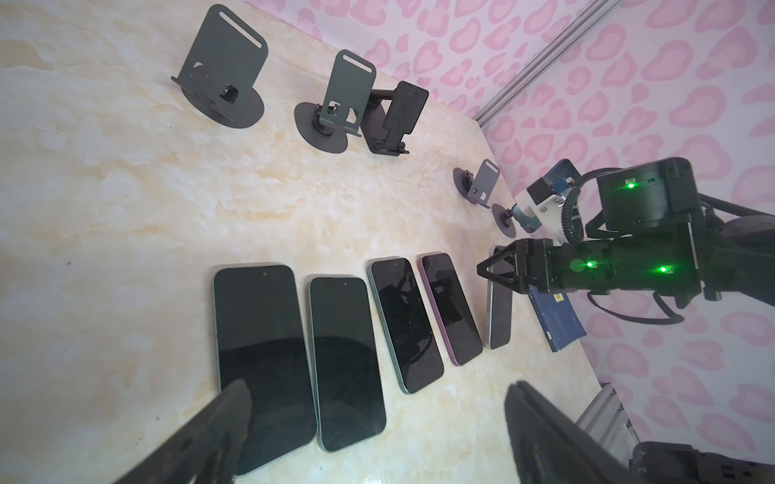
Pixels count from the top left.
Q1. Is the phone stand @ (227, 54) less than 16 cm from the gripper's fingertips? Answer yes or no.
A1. no

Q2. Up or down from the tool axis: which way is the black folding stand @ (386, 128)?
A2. up

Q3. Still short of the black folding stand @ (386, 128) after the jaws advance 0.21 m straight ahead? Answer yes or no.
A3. yes

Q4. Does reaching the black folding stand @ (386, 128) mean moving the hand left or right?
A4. right

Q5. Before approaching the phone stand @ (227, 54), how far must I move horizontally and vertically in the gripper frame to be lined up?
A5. left 14.4 cm; up 12.3 cm

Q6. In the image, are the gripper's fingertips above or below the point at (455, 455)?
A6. above

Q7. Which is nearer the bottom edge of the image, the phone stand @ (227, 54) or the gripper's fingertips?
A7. the gripper's fingertips

